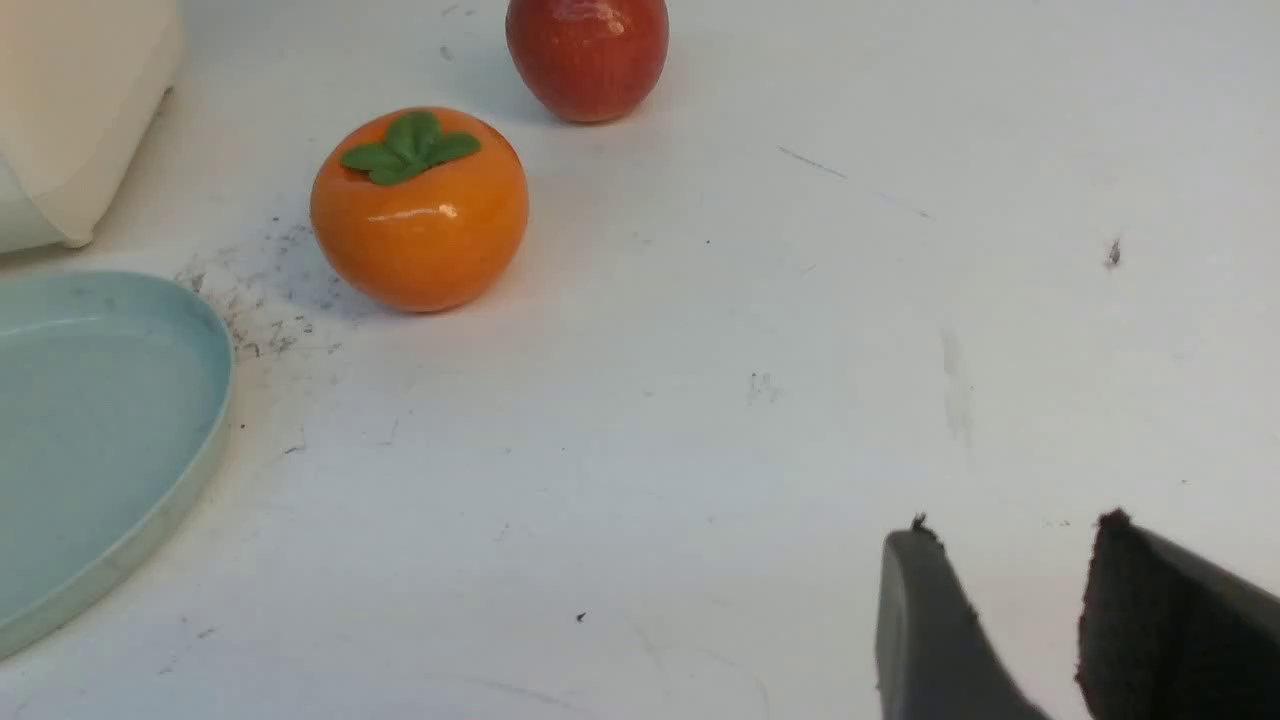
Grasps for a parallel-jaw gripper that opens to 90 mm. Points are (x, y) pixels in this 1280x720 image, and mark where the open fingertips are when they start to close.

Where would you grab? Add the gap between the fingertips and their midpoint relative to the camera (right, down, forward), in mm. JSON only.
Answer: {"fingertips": [[310, 249], [536, 192]], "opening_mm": 90, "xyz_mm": [-92, -61, 359]}

